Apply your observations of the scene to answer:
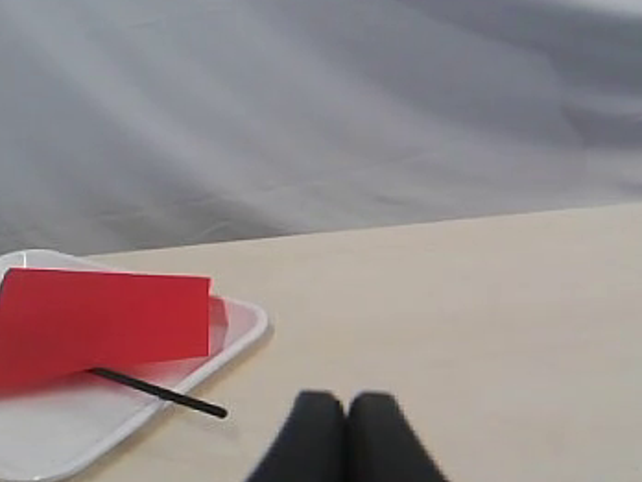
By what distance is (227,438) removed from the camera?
490 millimetres

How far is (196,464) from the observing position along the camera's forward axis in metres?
0.47

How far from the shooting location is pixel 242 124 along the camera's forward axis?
48.99 inches

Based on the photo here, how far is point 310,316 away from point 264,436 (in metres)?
0.12

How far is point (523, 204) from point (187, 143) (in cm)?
49.4

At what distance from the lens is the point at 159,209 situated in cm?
128.0

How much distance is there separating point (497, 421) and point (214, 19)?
0.84 meters

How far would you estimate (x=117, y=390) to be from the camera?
1.774 ft

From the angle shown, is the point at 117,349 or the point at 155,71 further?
the point at 155,71

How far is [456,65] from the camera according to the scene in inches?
48.30

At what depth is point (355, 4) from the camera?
118.3 cm

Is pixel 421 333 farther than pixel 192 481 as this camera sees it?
Yes

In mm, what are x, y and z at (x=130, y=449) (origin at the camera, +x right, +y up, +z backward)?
(-103, -112, -491)

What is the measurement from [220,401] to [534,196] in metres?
0.90

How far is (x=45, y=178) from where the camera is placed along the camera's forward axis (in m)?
1.26

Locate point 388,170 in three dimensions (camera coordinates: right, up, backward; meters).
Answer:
(0.096, 0.100, -1.291)

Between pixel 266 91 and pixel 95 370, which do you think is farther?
pixel 266 91
